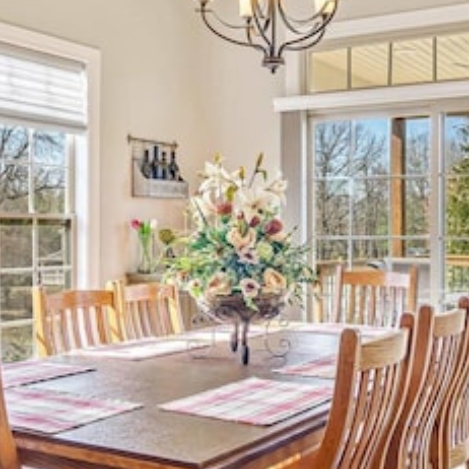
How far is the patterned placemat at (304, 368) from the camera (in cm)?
256.9
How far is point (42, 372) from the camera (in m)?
2.547
